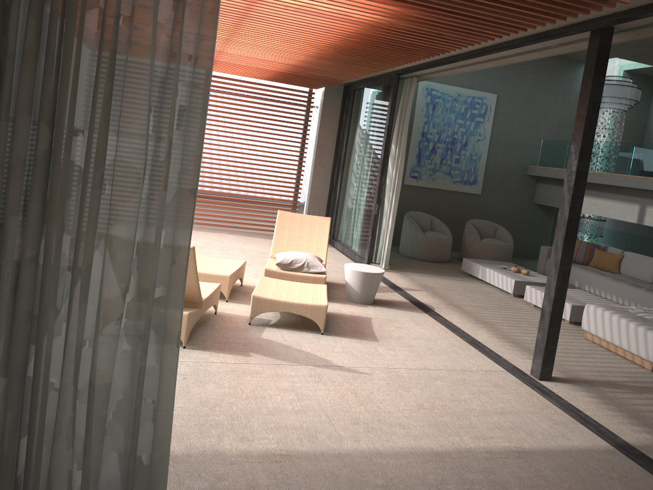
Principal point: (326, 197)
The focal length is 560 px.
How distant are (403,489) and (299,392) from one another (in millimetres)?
1153

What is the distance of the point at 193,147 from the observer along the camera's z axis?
185 cm

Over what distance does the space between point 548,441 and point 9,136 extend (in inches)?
140

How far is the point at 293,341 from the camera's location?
16.0ft

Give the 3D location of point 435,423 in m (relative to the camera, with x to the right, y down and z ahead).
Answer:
(0.72, 1.48, 3.70)

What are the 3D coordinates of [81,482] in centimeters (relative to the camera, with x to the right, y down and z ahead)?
(-83, 96, 191)

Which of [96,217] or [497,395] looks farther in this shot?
[497,395]

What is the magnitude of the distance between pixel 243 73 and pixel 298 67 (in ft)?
6.19

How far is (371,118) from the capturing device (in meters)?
8.99

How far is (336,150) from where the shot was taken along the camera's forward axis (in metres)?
10.7

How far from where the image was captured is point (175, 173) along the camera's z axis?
196 cm

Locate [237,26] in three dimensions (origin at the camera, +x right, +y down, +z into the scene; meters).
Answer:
(-0.90, -1.72, 5.68)

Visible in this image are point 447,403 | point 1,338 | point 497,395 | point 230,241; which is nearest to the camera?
point 1,338

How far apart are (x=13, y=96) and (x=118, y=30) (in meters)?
0.39

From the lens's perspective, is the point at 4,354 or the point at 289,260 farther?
the point at 289,260

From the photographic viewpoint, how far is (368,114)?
9134 mm

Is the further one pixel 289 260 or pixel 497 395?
pixel 289 260

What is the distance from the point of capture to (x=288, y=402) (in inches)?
145

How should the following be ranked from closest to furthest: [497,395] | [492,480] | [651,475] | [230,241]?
[492,480]
[651,475]
[497,395]
[230,241]

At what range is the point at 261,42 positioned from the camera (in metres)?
6.41

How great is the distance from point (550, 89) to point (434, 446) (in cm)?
1003

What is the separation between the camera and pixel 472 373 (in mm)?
4716

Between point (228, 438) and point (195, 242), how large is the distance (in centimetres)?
579
